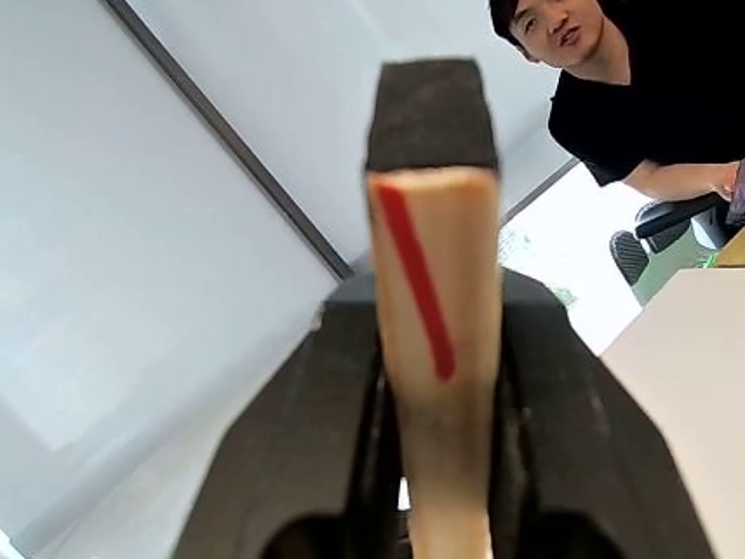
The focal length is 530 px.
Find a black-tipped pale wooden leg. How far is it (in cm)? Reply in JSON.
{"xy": [429, 265], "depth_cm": 5.6}
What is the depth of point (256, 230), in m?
1.37
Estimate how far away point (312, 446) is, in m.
0.06
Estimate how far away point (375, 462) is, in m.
0.06
